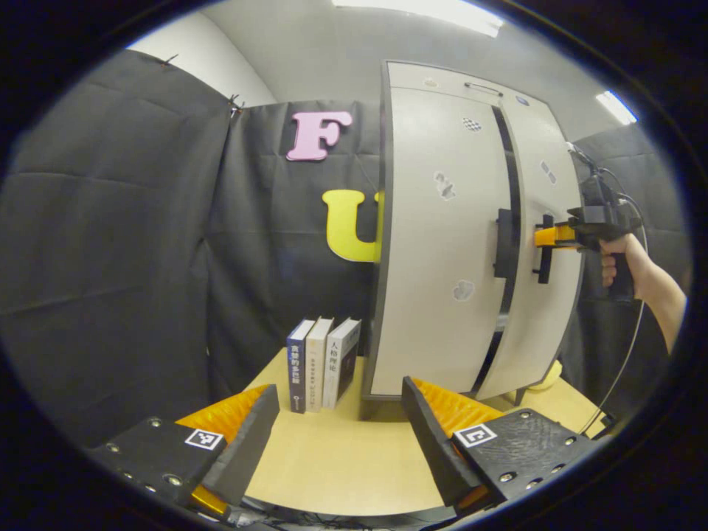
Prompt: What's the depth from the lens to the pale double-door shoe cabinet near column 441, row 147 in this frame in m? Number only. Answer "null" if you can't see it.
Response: 0.420

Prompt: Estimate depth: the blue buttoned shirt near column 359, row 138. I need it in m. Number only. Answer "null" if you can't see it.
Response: null

